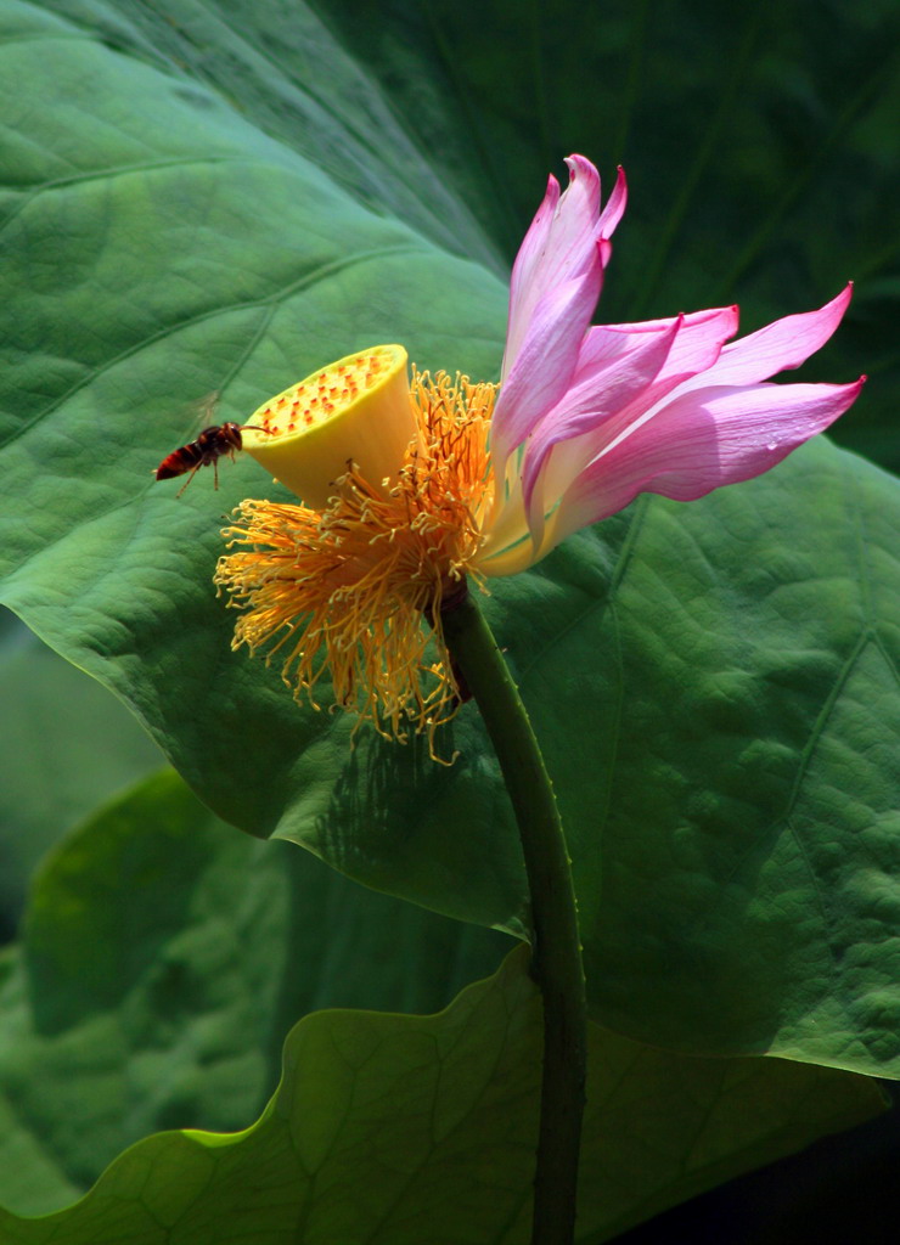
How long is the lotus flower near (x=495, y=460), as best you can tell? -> 0.126 m
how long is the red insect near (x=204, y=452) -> 0.022 m
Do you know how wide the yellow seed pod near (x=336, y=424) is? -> 0.030 m
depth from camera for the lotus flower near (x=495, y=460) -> 0.325 m
